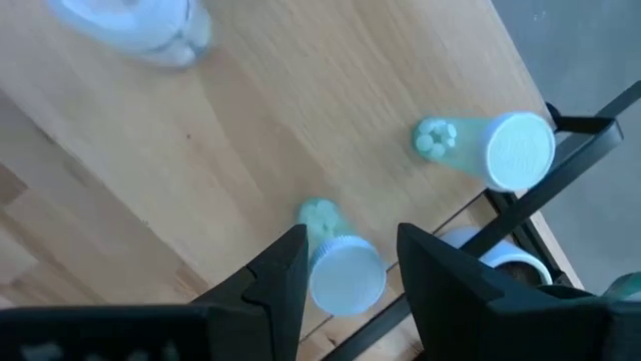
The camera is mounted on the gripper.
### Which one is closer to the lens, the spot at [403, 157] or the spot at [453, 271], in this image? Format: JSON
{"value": "spot at [453, 271]"}

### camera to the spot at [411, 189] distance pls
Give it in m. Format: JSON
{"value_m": 0.170}

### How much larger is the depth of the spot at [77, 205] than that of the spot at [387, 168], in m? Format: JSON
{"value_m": 0.112}

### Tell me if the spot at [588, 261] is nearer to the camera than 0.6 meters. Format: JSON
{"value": false}

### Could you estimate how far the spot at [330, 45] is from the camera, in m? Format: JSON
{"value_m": 0.152}

